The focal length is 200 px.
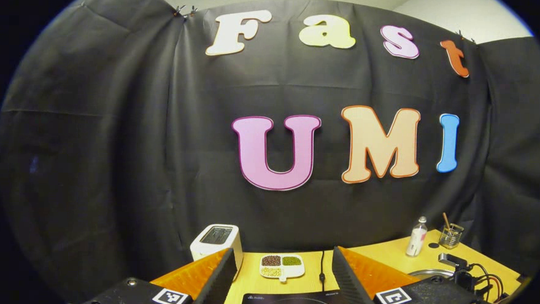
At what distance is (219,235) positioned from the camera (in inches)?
21.77

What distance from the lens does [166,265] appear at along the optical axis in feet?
1.991

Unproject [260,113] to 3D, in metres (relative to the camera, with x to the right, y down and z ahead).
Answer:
(-0.034, -0.150, 0.667)

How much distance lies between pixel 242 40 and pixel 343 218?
0.883 meters

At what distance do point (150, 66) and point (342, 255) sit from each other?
87.0cm

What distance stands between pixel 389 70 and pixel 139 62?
955 mm

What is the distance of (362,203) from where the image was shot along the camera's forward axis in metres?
0.644

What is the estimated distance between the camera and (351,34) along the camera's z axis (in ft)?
1.989

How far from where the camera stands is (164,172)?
0.691 metres

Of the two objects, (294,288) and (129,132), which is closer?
(294,288)

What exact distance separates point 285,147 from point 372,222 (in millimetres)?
480

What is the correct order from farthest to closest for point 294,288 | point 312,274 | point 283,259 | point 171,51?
1. point 171,51
2. point 283,259
3. point 312,274
4. point 294,288

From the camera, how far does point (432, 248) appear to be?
1.665 ft

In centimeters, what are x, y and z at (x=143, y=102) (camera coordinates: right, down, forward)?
(-46.8, -21.0, 59.6)

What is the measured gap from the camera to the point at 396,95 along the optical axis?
0.598 metres

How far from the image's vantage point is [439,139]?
583 millimetres

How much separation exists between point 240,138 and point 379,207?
0.600 meters

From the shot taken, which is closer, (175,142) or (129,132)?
(129,132)

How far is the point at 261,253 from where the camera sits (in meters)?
0.673

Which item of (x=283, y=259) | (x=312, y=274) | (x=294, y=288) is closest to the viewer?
(x=294, y=288)

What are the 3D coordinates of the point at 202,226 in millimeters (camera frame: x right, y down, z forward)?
(-280, 341, 714)

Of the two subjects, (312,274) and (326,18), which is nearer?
(312,274)

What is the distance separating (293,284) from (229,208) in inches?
15.16
